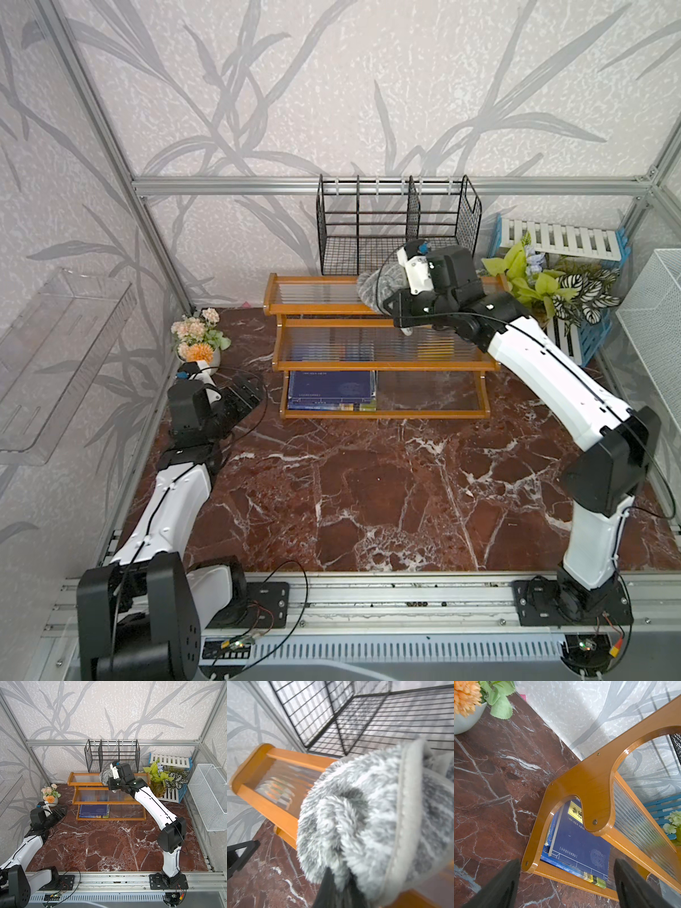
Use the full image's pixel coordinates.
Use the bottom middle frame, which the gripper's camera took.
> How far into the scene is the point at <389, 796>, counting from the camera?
62 mm
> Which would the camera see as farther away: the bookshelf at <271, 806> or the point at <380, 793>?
The bookshelf at <271, 806>
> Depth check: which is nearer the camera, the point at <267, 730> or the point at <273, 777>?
The point at <273, 777>
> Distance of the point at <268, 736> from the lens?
580 mm
